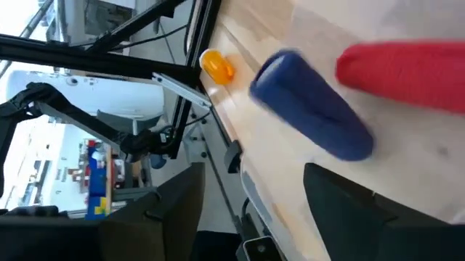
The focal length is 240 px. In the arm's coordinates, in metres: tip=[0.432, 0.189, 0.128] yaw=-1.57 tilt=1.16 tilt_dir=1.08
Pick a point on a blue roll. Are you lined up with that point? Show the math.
Blue roll: at (312, 115)
Where the gripper would land, going straight down: (415, 165)
Offset right in the image ≈ -0.031 m
Offset up in the image ≈ 0.035 m
Image right, in the arm's axes = (cos(yaw), sin(yaw)) = (cos(-1.57), sin(-1.57)) = (0.001, -1.000)
Image up, in the arm's axes = (-sin(yaw), cos(yaw)) = (1.000, 0.001)
Move = offset right · image right + offset up · image up = -0.031 · (0.001, -1.000) + 0.035 · (1.000, 0.001) = (0.035, 0.031) m
Goal = tip + move = (0.432, 0.189) + (0.035, 0.031) = (0.467, 0.220) m
Distance to move = √(0.035² + 0.031²) = 0.047 m
Lined up (within 0.02 m)? 0.047 ≥ 0.02, so no
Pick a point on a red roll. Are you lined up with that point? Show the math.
Red roll: at (407, 72)
Where the gripper would land, going straight down: (415, 165)
Offset right in the image ≈ 0.019 m, ignoring height (the point only appears left of the landing spot because of the viewpoint)
Offset up in the image ≈ 0.056 m
Image right, in the arm's axes = (cos(yaw), sin(yaw)) = (cos(-1.57), sin(-1.57)) = (0.001, -1.000)
Image up, in the arm's axes = (-sin(yaw), cos(yaw)) = (1.000, 0.001)
Move = offset right · image right + offset up · image up = 0.019 · (0.001, -1.000) + 0.056 · (1.000, 0.001) = (0.056, -0.019) m
Goal = tip + move = (0.432, 0.189) + (0.056, -0.019) = (0.488, 0.170) m
Distance to move = √(0.056² + (-0.019)²) = 0.059 m
Lined up (within 0.02 m)? 0.059 ≥ 0.02, so no
